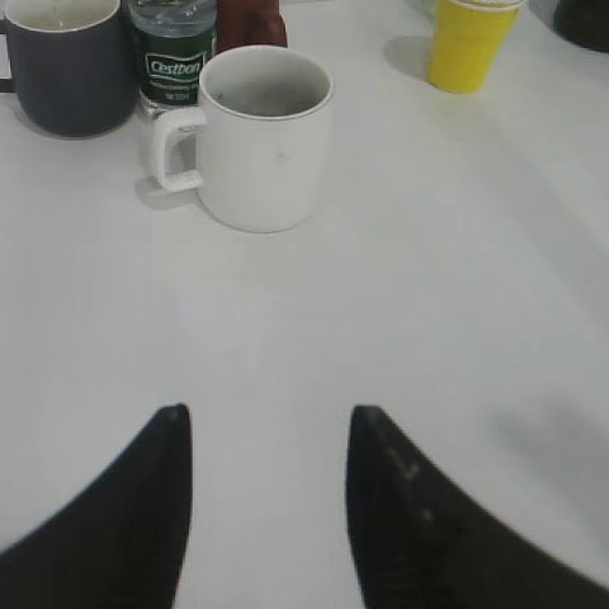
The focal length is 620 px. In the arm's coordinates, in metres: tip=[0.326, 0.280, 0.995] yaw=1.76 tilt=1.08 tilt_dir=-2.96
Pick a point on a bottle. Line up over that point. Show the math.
Bottle: pixel (171, 31)
Where the gripper would land: below the image
Error right in the image ~ -0.061 m
Error up in the image ~ 0.349 m
Image right, in the arm's axes = (cos(yaw), sin(yaw)) = (cos(1.76), sin(1.76)) = (-0.188, 0.982)
Image up, in the arm's axes = (-sin(yaw), cos(yaw)) = (-0.982, -0.188)
Move = error right * image right + error up * image up = -0.061 * (-0.188, 0.982) + 0.349 * (-0.982, -0.188) = (-0.331, -0.126) m
New position = tip + move = (0.326, 0.280) + (-0.331, -0.126) = (-0.005, 0.154) m
Distance to move = sqrt((-0.331)**2 + (-0.126)**2) = 0.354 m
Lined up to begin with (within 0.02 m)? 0.354 >= 0.02, so no
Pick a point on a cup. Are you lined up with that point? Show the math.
Cup: pixel (261, 121)
Where the gripper would land: below the image
Error right in the image ~ 0.000 m
Error up in the image ~ 0.246 m
Image right, in the arm's axes = (cos(yaw), sin(yaw)) = (cos(1.76), sin(1.76)) = (-0.188, 0.982)
Image up, in the arm's axes = (-sin(yaw), cos(yaw)) = (-0.982, -0.188)
Move = error right * image right + error up * image up = 0.000 * (-0.188, 0.982) + 0.246 * (-0.982, -0.188) = (-0.242, -0.046) m
New position = tip + move = (0.326, 0.280) + (-0.242, -0.046) = (0.084, 0.234) m
Distance to move = sqrt((-0.242)**2 + (-0.046)**2) = 0.246 m
Lined up (within 0.02 m)? 0.246 >= 0.02, so no
